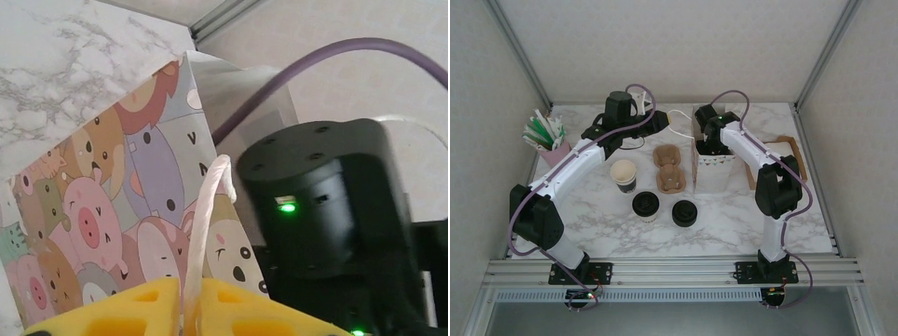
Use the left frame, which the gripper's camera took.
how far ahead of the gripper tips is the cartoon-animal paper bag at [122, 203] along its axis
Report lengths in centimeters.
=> Around 10.2 centimeters.
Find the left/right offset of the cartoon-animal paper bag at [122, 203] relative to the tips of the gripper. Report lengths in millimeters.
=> Left by 38 millimeters.
